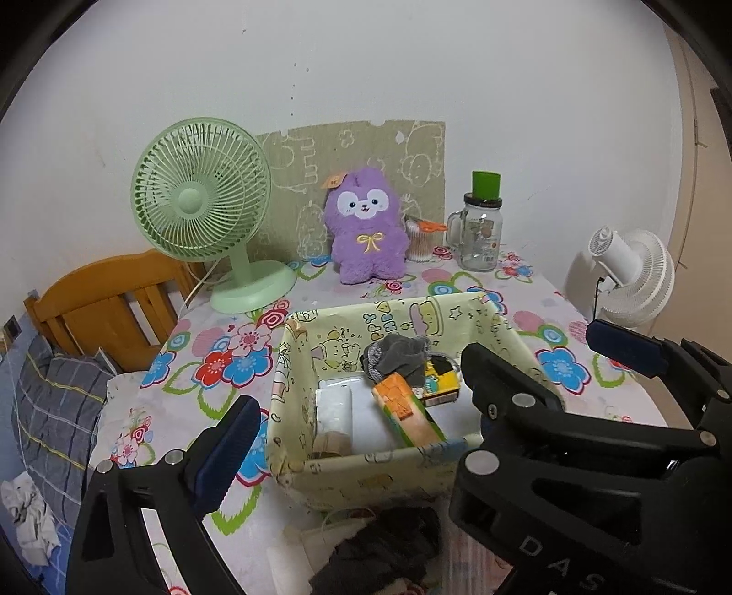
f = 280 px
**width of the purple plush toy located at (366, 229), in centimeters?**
13.4 cm

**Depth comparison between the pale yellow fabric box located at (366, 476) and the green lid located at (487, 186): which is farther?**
the green lid

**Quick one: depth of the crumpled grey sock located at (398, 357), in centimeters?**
22.8 cm

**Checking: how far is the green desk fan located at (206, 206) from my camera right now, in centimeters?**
30.0 cm

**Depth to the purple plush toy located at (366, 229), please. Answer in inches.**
18.1 in

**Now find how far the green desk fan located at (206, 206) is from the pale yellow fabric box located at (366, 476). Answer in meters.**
0.353 m

